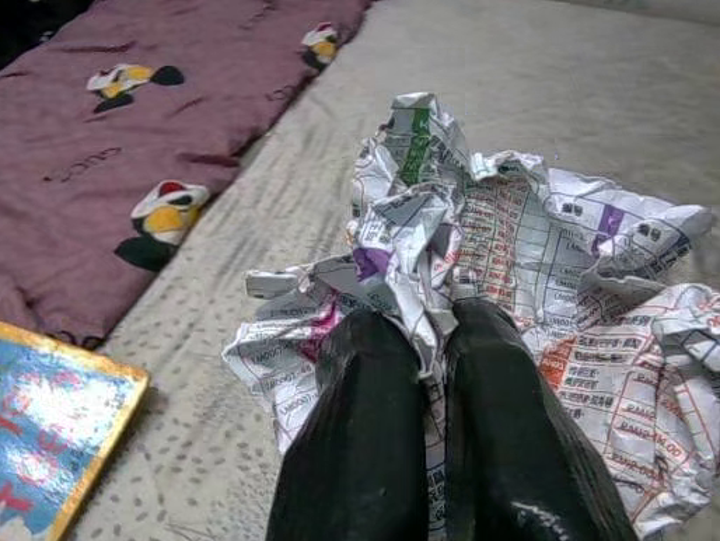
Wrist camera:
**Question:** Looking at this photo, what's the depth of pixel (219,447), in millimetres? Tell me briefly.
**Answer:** Pixel (219,447) lies at roughly 454 millimetres from the camera.

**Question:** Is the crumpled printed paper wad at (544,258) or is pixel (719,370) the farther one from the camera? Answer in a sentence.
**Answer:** Comparing pixel (719,370) and the crumpled printed paper wad at (544,258), the more distant object is the crumpled printed paper wad at (544,258).

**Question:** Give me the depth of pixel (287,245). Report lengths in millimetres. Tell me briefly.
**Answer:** Measured from the camera, pixel (287,245) is 631 millimetres away.

